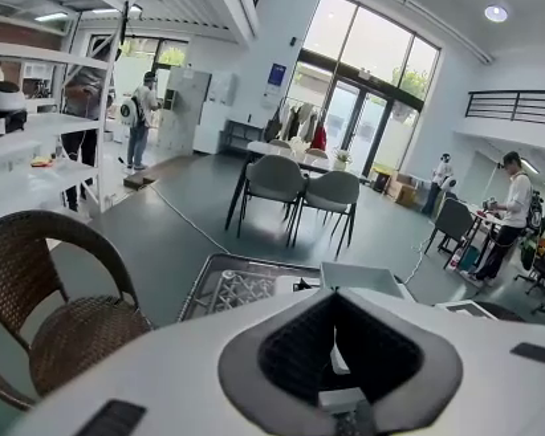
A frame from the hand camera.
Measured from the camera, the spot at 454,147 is 359 cm away.
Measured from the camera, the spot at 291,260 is 170 cm away.
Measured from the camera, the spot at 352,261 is 180 cm away.
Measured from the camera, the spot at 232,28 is 262 cm away.
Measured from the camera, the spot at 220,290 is 50 cm away.
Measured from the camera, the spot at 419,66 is 313 cm away.
